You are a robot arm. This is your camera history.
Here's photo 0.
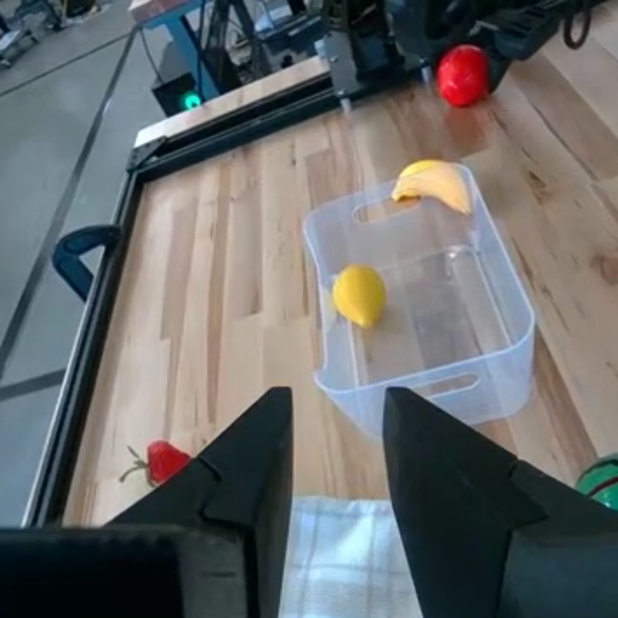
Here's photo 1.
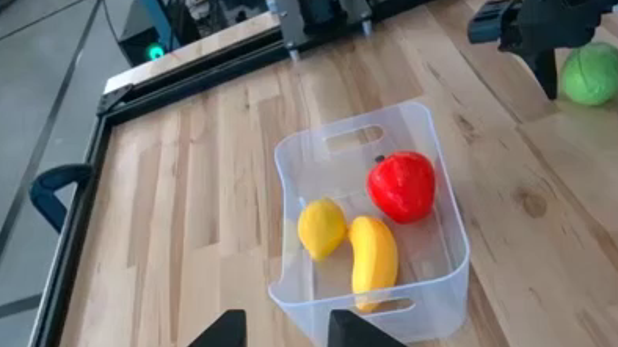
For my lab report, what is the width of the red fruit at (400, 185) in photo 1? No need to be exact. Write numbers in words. six centimetres
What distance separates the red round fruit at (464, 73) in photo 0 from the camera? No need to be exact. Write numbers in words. sixty-two centimetres
